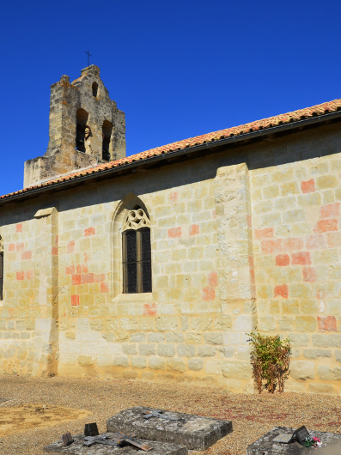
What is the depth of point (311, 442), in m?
4.031
